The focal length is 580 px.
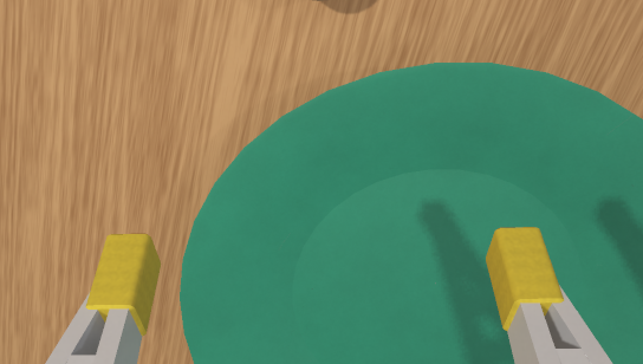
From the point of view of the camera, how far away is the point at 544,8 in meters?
0.24

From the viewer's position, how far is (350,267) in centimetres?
29.6

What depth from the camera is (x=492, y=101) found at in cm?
24.4

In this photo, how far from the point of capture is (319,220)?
0.938 feet

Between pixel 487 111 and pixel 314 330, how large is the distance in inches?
5.87

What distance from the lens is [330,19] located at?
251 millimetres

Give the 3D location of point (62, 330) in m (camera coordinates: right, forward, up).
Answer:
(-0.149, 0.328, -0.085)

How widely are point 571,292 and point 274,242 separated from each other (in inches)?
6.03

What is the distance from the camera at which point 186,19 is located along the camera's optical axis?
0.25m

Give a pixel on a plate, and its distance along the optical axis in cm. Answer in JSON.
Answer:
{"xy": [394, 274], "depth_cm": 29.7}

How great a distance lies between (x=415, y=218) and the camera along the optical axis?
0.929 feet

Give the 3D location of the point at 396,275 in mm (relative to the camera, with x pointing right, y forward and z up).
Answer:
(38, 297, -48)

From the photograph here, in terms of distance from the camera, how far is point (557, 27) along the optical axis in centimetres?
24.8
